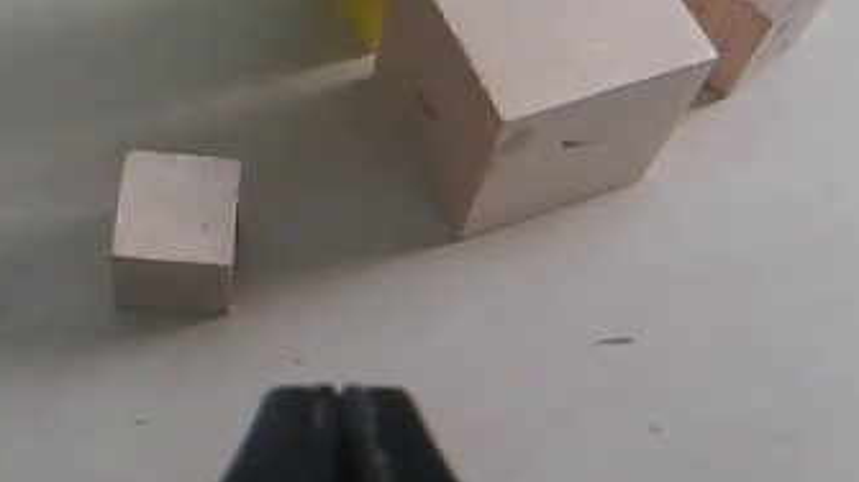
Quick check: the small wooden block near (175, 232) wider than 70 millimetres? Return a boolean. false
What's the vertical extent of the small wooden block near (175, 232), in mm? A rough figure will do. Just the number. 40
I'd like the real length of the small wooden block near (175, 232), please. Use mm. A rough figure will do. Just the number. 53
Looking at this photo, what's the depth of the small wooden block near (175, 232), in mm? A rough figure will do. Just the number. 402
